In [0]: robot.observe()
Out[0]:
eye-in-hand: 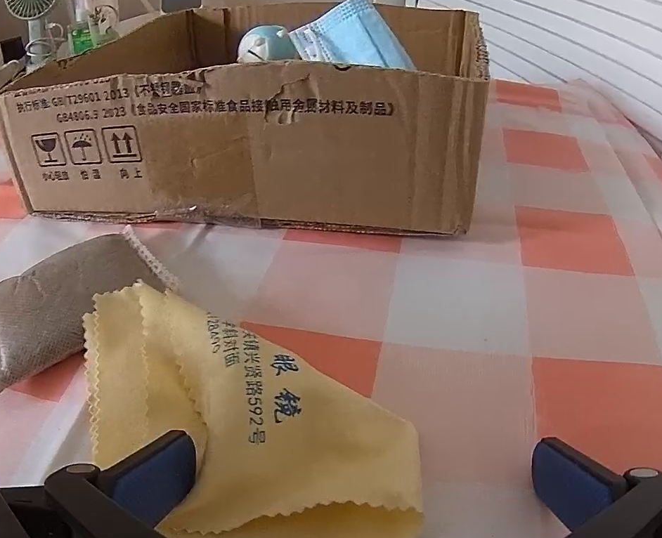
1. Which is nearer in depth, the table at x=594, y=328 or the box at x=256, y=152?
Of the table at x=594, y=328 and the box at x=256, y=152, the one in front from the camera's view is the table.
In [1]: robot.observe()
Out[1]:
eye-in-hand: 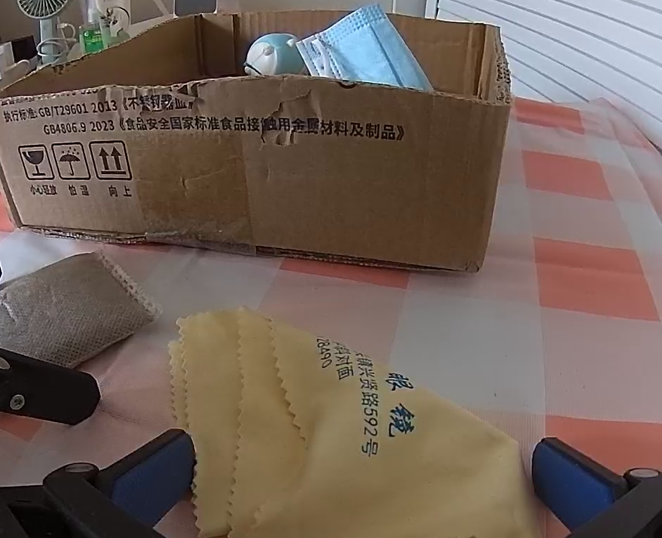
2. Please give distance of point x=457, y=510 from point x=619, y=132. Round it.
distance from point x=457, y=510 to point x=619, y=132 is roughly 37 cm
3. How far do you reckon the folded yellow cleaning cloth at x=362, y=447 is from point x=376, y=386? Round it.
Between the folded yellow cleaning cloth at x=362, y=447 and point x=376, y=386, the distance is 2 cm.
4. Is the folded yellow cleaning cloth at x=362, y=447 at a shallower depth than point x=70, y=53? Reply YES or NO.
YES
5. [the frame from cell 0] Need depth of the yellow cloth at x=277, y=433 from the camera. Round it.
The camera sees the yellow cloth at x=277, y=433 at a depth of 14 cm.
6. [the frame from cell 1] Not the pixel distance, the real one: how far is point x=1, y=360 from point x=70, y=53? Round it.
Straight-line distance, point x=1, y=360 to point x=70, y=53: 79 cm.
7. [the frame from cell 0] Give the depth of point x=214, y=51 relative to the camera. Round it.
From where the picture was taken, point x=214, y=51 is about 43 cm away.
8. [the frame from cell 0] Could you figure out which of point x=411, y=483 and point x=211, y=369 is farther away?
Given point x=411, y=483 and point x=211, y=369, the farther one from the lens is point x=211, y=369.
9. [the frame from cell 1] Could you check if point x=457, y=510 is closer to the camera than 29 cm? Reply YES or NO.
YES
